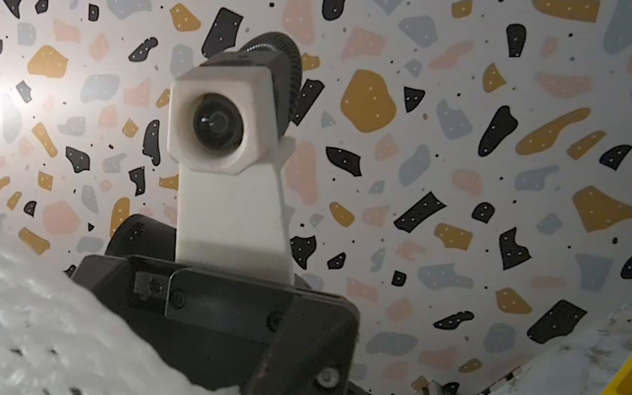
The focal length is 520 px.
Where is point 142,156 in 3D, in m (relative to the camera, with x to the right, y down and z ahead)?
(-0.234, -0.055, 0.697)

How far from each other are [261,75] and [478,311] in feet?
1.959

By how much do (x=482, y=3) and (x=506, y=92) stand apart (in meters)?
0.088

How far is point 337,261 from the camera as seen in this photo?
2.366ft

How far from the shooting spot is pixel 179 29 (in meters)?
0.660

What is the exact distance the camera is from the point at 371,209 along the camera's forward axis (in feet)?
2.303

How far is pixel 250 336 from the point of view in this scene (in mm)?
194

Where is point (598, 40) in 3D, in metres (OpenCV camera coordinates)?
(0.251, -0.133, 0.650)

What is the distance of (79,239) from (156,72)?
0.838 ft

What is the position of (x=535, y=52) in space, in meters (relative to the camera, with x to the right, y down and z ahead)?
(0.201, -0.128, 0.654)

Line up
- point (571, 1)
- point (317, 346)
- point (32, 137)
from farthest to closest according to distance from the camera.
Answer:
point (32, 137), point (571, 1), point (317, 346)

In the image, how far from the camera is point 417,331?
736 mm

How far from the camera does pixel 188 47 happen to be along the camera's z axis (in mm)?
664

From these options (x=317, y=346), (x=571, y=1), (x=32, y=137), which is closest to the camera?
(x=317, y=346)

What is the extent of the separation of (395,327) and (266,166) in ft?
1.871

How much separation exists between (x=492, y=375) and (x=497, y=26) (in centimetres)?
38.0

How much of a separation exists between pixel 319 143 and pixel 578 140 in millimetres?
253

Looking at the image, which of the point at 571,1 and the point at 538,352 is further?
the point at 538,352

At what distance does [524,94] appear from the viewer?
664 millimetres

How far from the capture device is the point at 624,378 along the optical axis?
1.734ft

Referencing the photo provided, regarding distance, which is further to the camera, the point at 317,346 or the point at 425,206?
the point at 425,206

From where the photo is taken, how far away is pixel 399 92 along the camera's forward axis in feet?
2.196

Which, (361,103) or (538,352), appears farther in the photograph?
(538,352)
